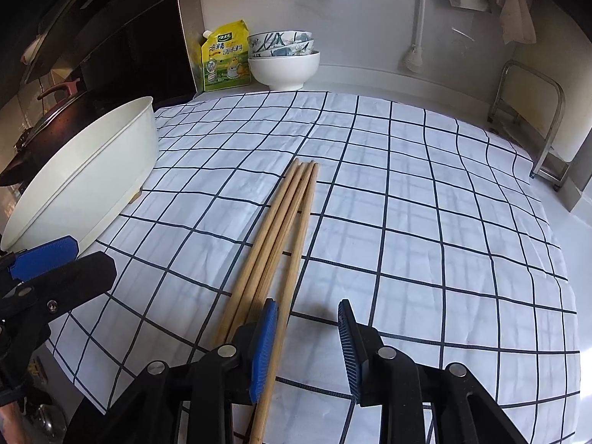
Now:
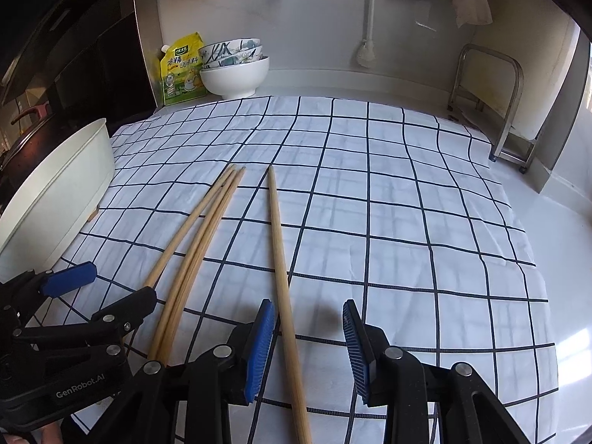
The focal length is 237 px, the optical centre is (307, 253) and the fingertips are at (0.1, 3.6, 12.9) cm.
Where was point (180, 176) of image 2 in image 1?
[242, 163]
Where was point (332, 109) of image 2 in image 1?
[391, 112]
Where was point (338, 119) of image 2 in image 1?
[396, 123]
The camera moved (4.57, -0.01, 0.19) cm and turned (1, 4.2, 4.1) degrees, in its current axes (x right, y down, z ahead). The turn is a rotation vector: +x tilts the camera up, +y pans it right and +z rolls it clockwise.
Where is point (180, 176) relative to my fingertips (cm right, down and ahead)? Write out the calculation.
Match in image 1: (242, 163)
Lens distortion: too large to triangulate
Estimated depth ~ 21.2 cm
Right of the camera ~ -13.3 cm
Down from the camera ~ -8.0 cm
Offset = (right, down, depth) - fingertips = (-13.3, -8.0, 21.2) - (0.1, 3.6, 12.9) = (-13.4, -11.6, 8.3) cm
If I closed now, would that point be between the fingertips? no
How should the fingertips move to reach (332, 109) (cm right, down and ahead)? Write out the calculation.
Match in image 1: (391, 112)
Lens distortion: too large to triangulate
Estimated depth ~ 27.1 cm
Right of the camera ~ 3.3 cm
Down from the camera ~ -19.1 cm
Offset = (right, down, depth) - fingertips = (3.3, -19.1, 27.1) - (0.1, 3.6, 12.9) = (3.2, -22.7, 14.2) cm
If I closed now, would that point be between the fingertips? no
